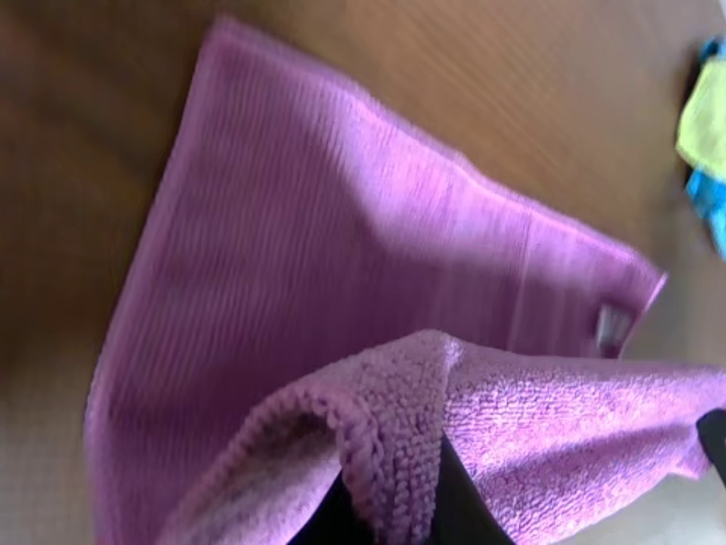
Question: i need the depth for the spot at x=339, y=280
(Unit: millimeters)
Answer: The spot at x=339, y=280 sits about 167 mm away.

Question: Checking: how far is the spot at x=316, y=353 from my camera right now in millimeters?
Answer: Its depth is about 163 mm.

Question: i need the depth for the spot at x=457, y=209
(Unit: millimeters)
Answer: The camera is 206 mm from the spot at x=457, y=209.

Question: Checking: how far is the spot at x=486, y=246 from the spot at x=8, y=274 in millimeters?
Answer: Roughly 173 mm.

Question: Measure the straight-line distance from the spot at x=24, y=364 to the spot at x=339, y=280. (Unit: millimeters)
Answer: Around 88 mm, point to point.

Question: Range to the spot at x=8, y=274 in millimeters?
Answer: It's roughly 109 mm from the lens.

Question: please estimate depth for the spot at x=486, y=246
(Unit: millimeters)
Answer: Approximately 221 mm.

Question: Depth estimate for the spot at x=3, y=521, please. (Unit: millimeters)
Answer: About 113 mm from the camera.

